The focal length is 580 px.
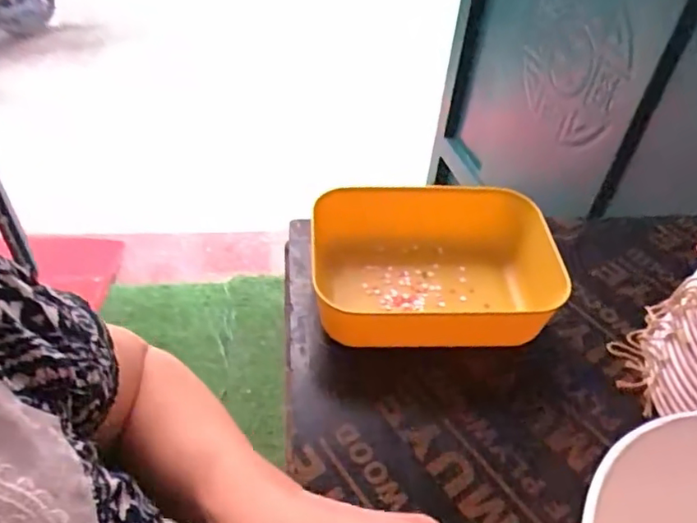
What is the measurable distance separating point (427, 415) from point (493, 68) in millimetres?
1005

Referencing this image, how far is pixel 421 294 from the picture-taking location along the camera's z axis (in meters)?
0.50

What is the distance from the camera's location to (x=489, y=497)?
378 mm

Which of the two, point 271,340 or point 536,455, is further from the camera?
point 271,340

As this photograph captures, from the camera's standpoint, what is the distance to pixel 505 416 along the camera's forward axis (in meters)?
0.42

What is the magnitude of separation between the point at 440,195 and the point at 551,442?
219mm

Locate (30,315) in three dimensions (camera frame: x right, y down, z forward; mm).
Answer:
(-157, 27, 279)

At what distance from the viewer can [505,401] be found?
1.407 ft

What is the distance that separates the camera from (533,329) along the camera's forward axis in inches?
17.11

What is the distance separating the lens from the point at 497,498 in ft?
1.24

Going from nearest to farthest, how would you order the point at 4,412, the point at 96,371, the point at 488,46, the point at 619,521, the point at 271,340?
the point at 4,412, the point at 96,371, the point at 619,521, the point at 488,46, the point at 271,340

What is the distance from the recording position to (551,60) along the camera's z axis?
3.890ft

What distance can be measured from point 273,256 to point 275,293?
135mm

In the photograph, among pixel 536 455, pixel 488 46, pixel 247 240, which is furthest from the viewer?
pixel 247 240

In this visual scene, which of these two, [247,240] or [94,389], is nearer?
[94,389]

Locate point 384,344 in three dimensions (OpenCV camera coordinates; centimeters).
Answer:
(2.7, 6.4, 44.4)

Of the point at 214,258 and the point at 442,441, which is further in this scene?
the point at 214,258

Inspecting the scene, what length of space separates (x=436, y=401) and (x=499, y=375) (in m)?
0.06

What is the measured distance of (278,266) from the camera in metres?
1.66

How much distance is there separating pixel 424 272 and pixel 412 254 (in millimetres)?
43

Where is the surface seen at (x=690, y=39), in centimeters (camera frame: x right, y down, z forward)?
(41.6, -27.1, 72.0)

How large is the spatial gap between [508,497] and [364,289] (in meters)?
0.20

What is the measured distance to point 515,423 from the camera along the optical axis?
1.371ft
